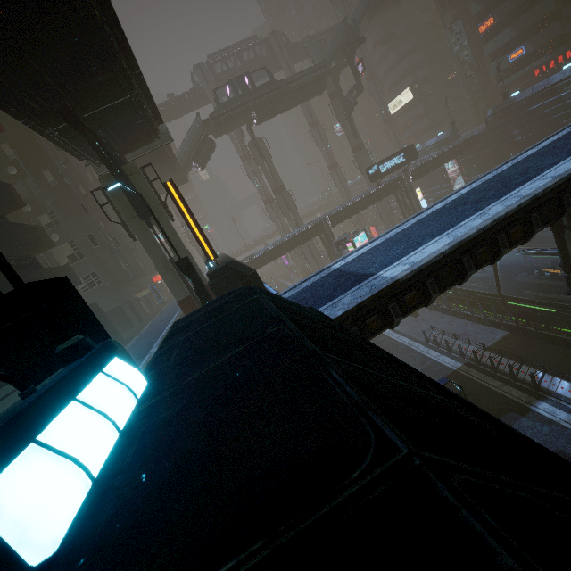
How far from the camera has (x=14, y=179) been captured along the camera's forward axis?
77.9ft

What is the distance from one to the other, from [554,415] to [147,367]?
19.4 metres

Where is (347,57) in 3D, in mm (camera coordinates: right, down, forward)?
(8783, -32287, 40438)

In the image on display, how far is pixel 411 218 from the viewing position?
11.9 metres

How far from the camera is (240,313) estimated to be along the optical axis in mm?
2545

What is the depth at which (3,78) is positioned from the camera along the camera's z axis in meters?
9.77

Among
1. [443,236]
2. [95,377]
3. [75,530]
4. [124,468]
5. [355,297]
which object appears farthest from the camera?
[443,236]

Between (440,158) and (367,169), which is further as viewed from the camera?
(440,158)

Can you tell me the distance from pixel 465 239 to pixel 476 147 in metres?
47.2

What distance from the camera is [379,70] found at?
216 feet

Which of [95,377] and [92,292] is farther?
[92,292]

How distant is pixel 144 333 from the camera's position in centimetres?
2031

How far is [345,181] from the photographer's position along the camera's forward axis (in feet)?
196

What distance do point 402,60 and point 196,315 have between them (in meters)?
79.2

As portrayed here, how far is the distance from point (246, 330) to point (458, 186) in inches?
2299

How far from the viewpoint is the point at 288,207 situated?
154ft

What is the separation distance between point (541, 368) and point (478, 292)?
7.90 meters

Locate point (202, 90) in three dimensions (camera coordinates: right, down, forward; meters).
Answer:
(-15.55, -36.34, 53.22)

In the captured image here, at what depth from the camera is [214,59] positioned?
55.4 meters

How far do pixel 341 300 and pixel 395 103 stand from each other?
75.9 meters

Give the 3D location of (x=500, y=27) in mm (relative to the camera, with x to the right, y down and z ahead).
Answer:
(30861, -37149, 41062)

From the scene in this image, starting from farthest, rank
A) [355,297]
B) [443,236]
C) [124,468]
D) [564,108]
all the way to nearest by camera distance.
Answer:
[564,108] > [443,236] > [355,297] > [124,468]
